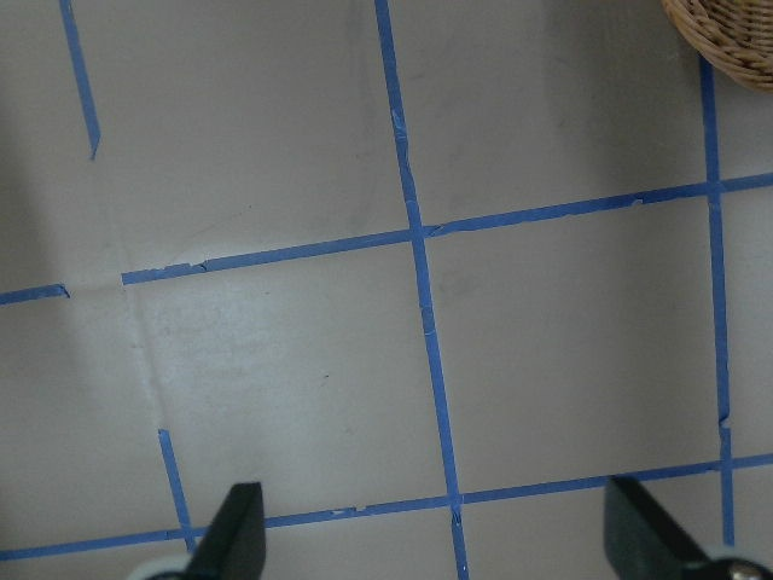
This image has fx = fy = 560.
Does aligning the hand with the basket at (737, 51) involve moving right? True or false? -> True.
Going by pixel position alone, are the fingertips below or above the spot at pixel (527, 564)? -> Above.
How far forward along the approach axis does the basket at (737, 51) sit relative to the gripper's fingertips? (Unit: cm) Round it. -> 21
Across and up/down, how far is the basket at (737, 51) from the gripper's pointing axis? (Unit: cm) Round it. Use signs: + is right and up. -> 21, 19
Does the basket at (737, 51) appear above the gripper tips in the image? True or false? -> True.
